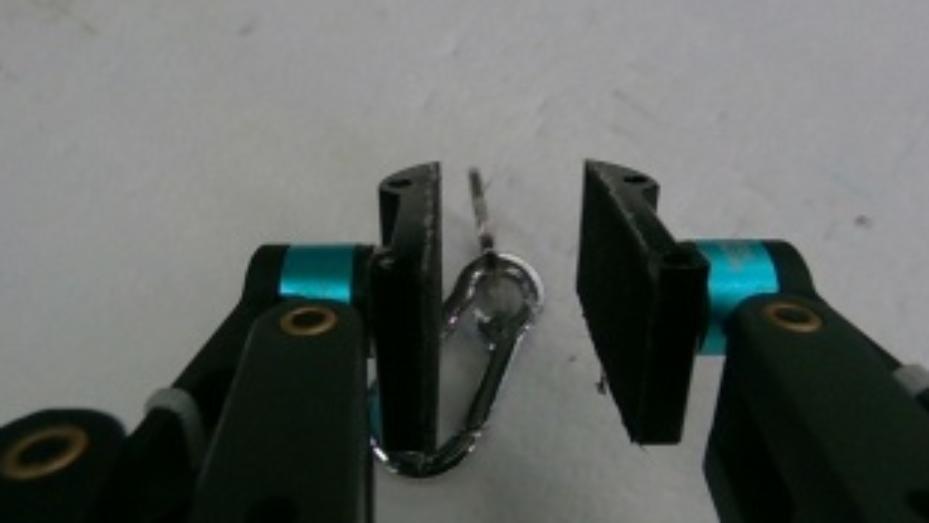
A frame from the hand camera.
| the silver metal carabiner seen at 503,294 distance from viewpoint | 137 mm |
